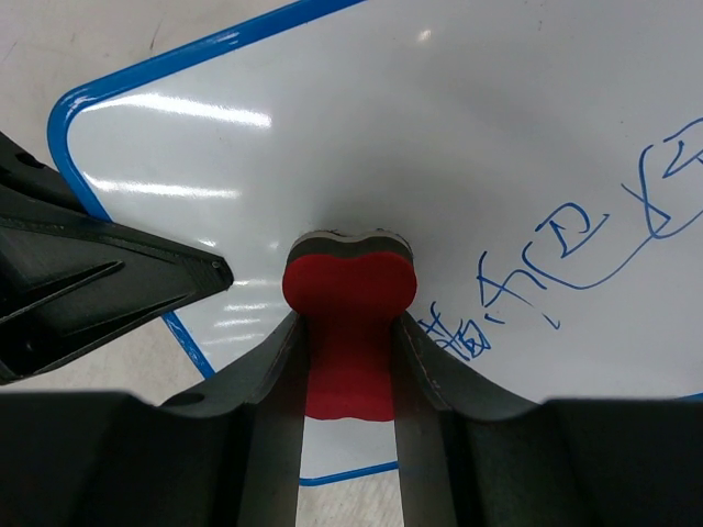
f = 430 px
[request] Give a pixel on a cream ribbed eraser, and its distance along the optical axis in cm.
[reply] Not in this picture.
[request] What's the camera's distance to the spot at pixel (423, 25)?
[reply] 13 centimetres.
[request] Locate the red eraser and estimate the distance from the camera (cm).
[reply] (349, 287), 13 centimetres
[request] Not the pixel distance, the real one: how far is the spot at pixel (665, 192) from the spot at pixel (386, 351)?
[reply] 14 centimetres.
